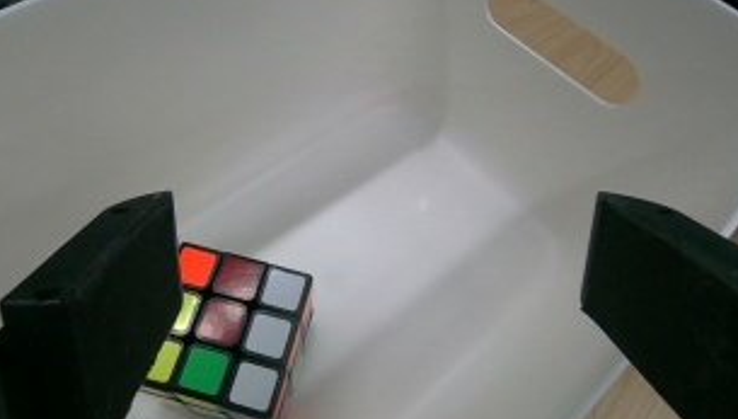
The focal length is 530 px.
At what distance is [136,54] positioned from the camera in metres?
0.187

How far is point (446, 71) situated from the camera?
30.3 cm

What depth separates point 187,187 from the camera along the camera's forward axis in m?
0.258

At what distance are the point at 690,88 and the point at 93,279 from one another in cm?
22.6

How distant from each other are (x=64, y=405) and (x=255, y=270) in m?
0.142

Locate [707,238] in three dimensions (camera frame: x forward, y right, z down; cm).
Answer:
(8.0, 4.9, 0.4)

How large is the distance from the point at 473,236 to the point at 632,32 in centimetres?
12.7

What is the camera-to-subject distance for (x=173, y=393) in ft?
0.605

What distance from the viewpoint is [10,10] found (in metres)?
0.145

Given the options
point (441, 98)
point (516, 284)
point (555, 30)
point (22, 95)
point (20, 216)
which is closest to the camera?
point (22, 95)

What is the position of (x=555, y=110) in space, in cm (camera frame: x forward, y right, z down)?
(26.6, 9.2, -4.9)

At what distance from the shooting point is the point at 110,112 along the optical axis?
0.195 meters

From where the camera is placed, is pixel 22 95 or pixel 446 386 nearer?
pixel 22 95

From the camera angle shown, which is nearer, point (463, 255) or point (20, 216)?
point (20, 216)

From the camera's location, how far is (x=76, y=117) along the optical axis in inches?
7.26

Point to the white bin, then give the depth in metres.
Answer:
[325, 47], 0.265 metres

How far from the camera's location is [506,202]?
12.19 inches

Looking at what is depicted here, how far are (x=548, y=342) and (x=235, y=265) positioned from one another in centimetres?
15.7
